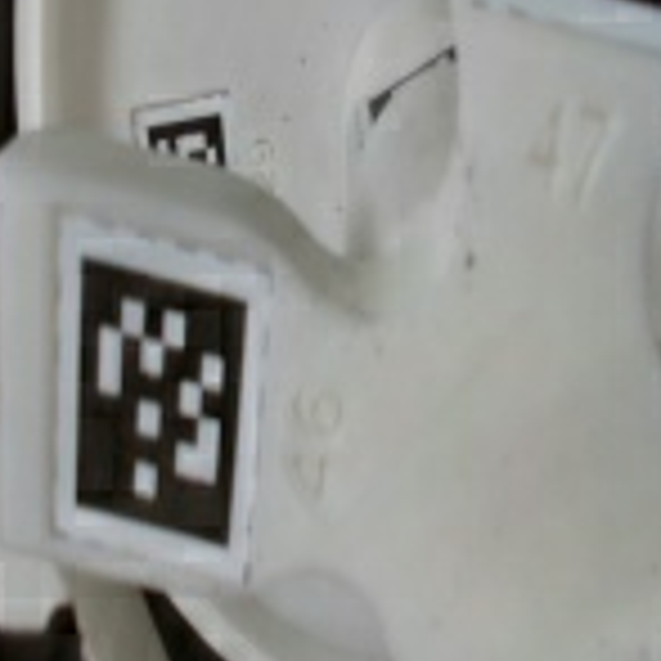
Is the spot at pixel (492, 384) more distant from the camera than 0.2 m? no
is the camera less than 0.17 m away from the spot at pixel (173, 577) yes
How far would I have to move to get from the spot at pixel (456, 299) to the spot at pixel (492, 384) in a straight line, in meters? 0.008
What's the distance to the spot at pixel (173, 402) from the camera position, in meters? 0.090
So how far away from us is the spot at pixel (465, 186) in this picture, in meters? 0.082
